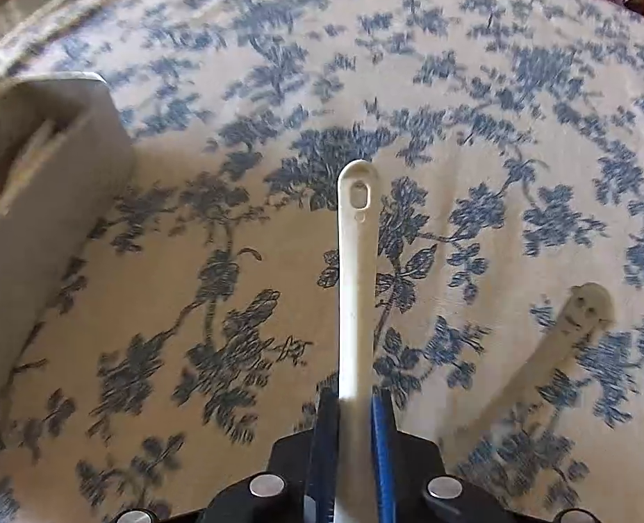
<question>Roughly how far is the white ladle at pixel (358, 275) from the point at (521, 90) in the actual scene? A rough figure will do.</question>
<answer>about 21 cm</answer>
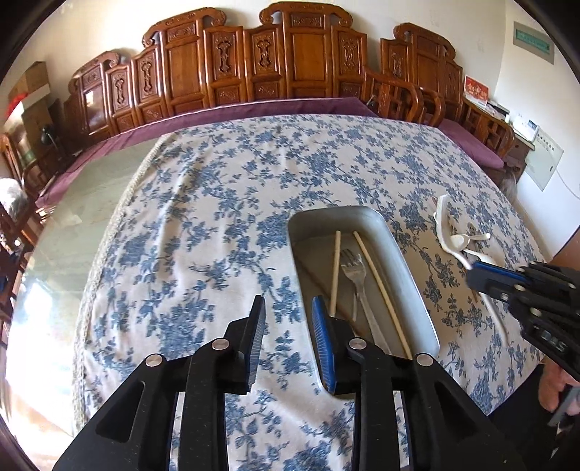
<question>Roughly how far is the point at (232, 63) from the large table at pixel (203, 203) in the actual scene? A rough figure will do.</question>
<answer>about 109 cm</answer>
